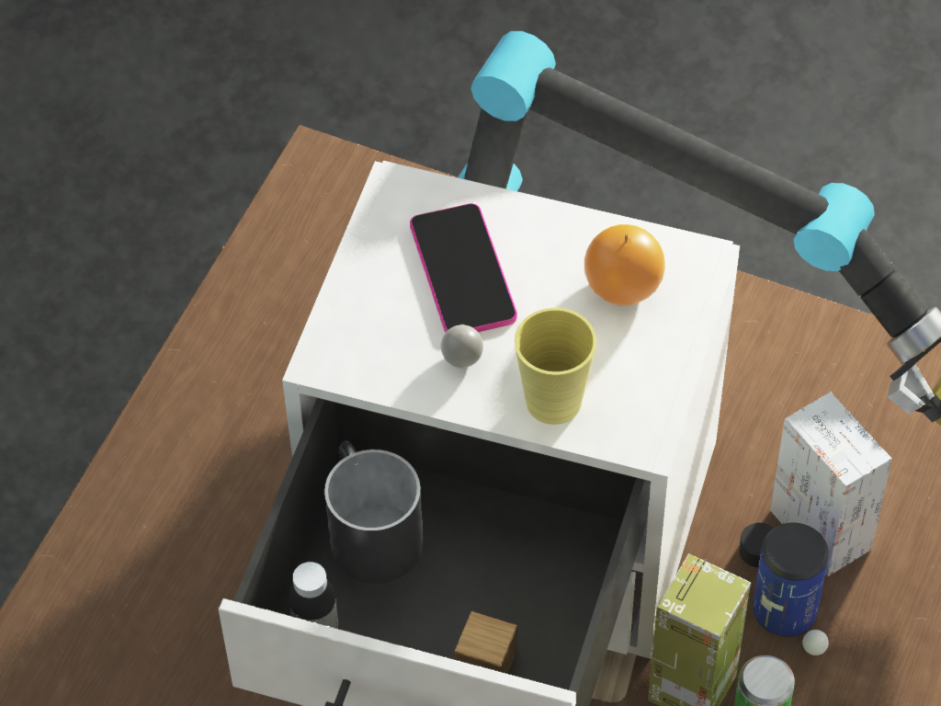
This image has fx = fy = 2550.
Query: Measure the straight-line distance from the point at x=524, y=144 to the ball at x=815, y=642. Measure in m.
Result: 1.8
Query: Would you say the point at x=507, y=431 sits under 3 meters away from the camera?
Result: yes
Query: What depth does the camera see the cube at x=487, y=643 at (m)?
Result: 2.3
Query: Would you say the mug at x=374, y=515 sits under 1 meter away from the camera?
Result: no
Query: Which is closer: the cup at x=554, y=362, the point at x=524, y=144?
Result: cup at x=554, y=362
